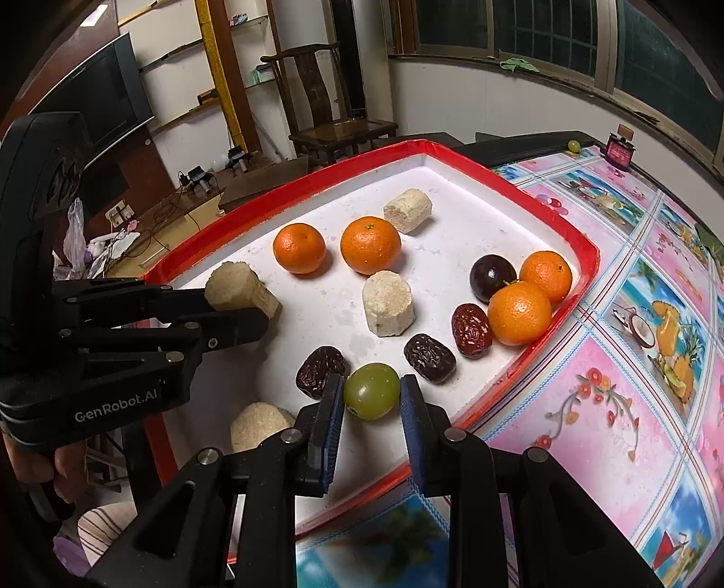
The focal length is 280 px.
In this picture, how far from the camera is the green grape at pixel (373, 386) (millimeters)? 113mm.
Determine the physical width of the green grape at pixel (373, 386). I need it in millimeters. 26mm.
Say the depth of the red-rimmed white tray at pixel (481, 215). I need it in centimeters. 21.1cm.
